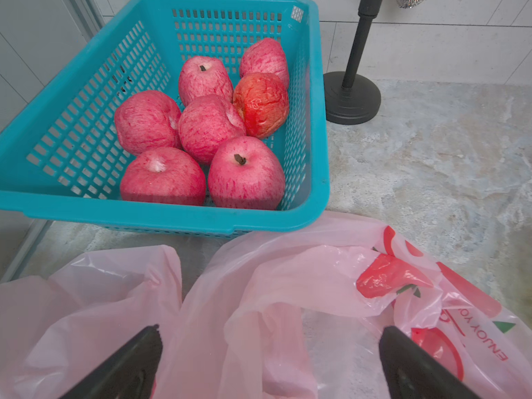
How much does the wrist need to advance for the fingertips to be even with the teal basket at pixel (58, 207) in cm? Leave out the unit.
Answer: 7.1
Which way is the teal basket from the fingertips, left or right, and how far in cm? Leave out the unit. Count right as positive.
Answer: -14.0
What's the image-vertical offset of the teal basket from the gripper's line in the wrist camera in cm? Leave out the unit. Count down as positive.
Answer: -1.7
